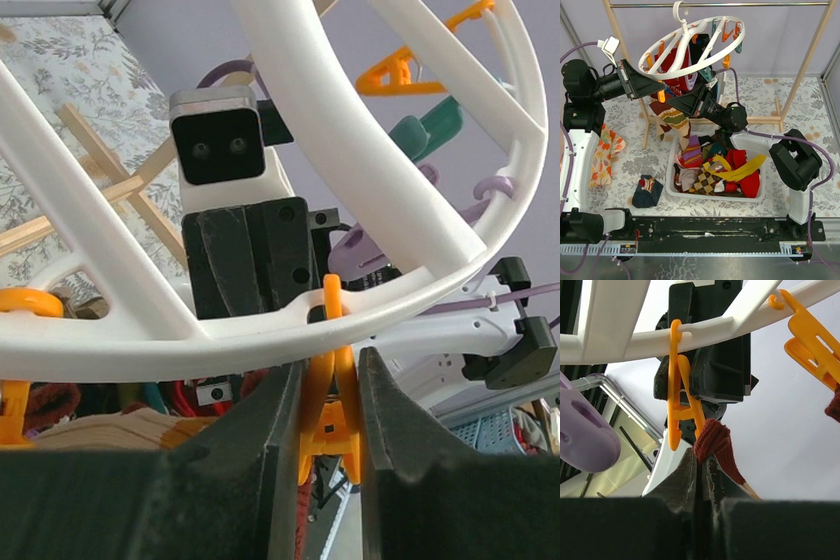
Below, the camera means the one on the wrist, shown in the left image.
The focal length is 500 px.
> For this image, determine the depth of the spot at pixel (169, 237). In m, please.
about 0.741 m
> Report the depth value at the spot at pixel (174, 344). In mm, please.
about 104 mm
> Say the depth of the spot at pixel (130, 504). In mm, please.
about 33 mm
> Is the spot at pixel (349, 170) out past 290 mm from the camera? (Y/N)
N
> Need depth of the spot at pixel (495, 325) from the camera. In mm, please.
about 411 mm
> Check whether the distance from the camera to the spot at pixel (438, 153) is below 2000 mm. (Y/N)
Y
